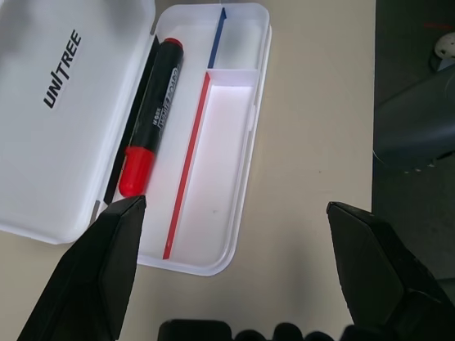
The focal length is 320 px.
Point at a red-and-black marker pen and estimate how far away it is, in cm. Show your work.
Pixel: (155, 106)
Edges: (138, 114), (165, 122)
Size in pixels = sqrt((165 - 138)^2 + (122 - 114)^2) = 28 px
Actual size: about 1.8 cm
Depth = focal length * actual size / size in pixels = 320 * 1.8 / 28 = 20.6 cm
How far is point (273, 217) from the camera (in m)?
0.19
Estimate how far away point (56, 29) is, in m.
0.19
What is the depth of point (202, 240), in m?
0.19
